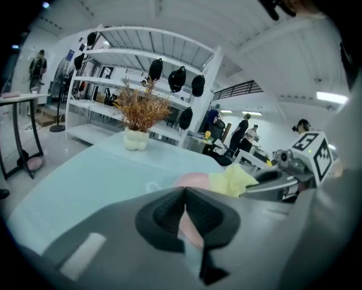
Report the depth value at the spot at (195,173). (Unit: millimetres) Reply in plain English.
The depth at the spot at (195,173) is 270 millimetres.
From the camera, how far is the cloth @ (232,179), in millimetres? Reply in plain English.
The cloth @ (232,179) appears at a camera distance of 124 millimetres.
What's the 3D distance the cloth @ (232,179) to the spot at (238,95), in millimetres? Reply in plain English.
Measured point to point, the cloth @ (232,179) and the spot at (238,95) are 4676 millimetres apart.
How far are the spot at (256,187) and the spot at (262,146) from each other, in millimetres? Reply in plain English.
distance from the spot at (256,187) to the spot at (262,146) is roughly 4186 millimetres
Which is at a greater distance from the camera, the spot at (238,95) or the spot at (253,186)? Reply in plain English.
In terms of distance to the camera, between the spot at (238,95) and the spot at (253,186) the larger belongs to the spot at (238,95).
is the spot at (256,187) more distant from the lens than the spot at (221,198)
Yes
